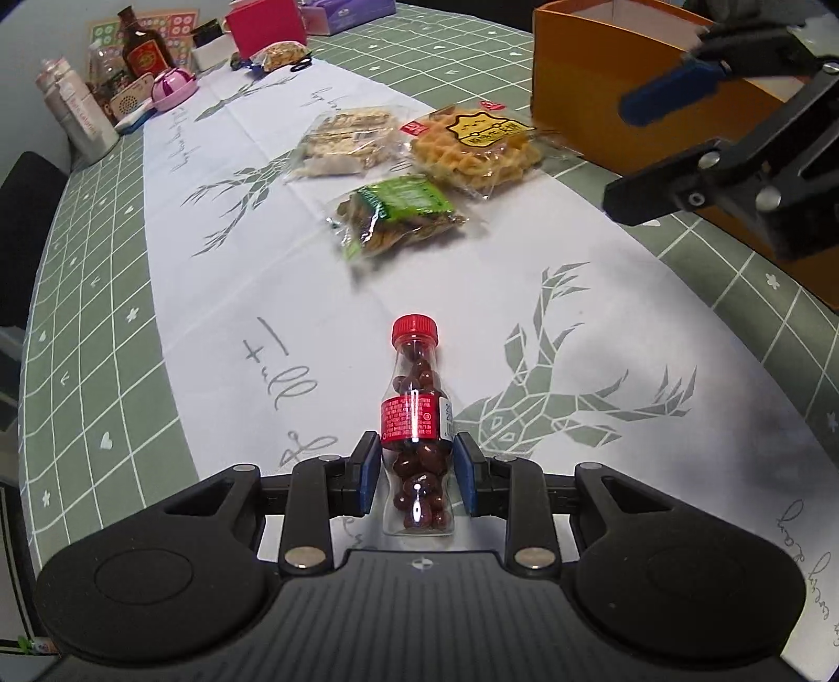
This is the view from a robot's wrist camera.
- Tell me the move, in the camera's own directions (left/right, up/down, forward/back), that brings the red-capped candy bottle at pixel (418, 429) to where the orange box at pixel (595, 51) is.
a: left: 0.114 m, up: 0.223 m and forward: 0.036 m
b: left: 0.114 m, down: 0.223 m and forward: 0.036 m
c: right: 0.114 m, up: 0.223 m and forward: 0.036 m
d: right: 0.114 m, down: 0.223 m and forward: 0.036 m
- c
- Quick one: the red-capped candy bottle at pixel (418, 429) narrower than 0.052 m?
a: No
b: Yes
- b
